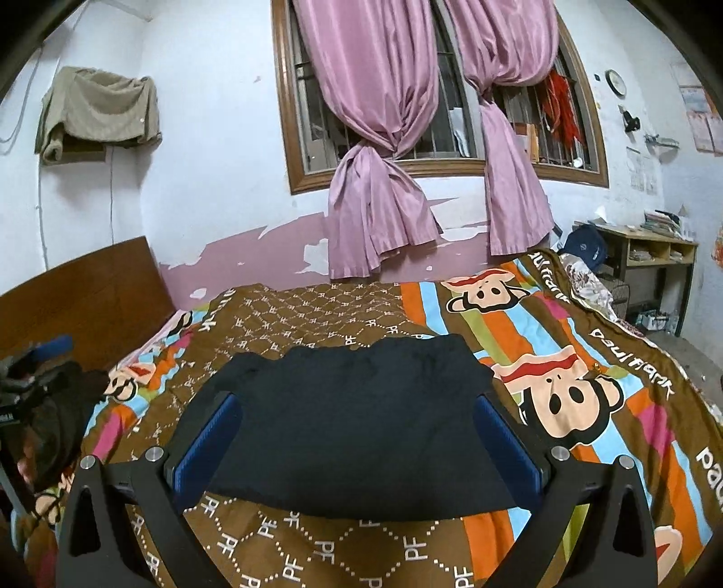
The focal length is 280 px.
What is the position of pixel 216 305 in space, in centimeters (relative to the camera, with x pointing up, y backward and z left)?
(3.8, -106.0, 58.7)

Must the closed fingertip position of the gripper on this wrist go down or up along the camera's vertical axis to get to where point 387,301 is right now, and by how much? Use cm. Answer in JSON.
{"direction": "up", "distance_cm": 8.2}

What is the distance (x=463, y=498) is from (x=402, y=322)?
485 millimetres

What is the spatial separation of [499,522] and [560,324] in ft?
2.103

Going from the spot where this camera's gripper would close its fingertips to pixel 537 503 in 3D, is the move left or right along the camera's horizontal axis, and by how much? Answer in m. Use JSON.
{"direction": "right", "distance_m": 0.050}

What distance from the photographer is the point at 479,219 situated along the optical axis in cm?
115.9

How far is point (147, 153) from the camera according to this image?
1028mm

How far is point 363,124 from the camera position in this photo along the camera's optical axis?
981 millimetres

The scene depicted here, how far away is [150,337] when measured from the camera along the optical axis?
1.128 meters

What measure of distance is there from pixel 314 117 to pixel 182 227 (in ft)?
2.872

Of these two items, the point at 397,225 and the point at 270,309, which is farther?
the point at 397,225

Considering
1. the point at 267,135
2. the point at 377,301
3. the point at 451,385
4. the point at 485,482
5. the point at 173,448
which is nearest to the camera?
the point at 173,448

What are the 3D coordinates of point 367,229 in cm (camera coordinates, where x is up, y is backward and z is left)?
(34.8, -110.3, -4.5)

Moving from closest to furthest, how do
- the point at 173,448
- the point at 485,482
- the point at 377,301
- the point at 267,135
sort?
the point at 173,448, the point at 485,482, the point at 377,301, the point at 267,135

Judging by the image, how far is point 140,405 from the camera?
0.597 m

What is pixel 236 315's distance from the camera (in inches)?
37.59

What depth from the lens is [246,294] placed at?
1053 mm

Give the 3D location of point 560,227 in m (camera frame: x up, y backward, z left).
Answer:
(0.460, -1.113, -1.065)

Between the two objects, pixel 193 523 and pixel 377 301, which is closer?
pixel 193 523

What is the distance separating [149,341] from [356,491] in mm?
1287

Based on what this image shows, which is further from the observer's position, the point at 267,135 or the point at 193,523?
the point at 267,135

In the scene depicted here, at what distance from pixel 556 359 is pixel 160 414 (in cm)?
97.9

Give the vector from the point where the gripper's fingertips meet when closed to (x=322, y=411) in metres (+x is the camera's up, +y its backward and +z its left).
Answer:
(-0.093, -0.227, 0.047)

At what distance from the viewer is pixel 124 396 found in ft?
1.970

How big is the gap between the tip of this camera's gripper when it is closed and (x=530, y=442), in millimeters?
81

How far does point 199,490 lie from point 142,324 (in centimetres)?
143.9

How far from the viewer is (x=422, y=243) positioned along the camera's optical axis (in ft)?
3.753
